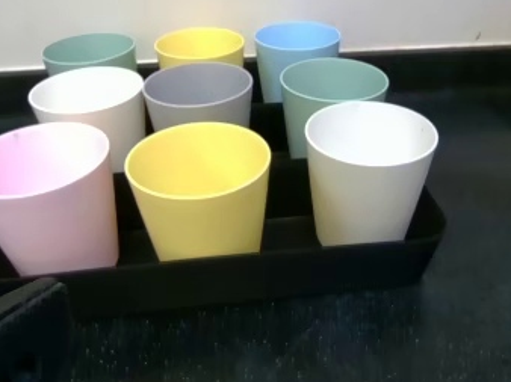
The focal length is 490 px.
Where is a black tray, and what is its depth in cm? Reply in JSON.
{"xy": [295, 268], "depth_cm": 27.0}
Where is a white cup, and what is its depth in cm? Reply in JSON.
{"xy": [372, 139], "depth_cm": 30.6}
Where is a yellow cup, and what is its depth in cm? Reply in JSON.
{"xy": [198, 166], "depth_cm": 30.0}
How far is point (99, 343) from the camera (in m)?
0.263
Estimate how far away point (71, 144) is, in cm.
29.0
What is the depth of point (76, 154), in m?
0.290
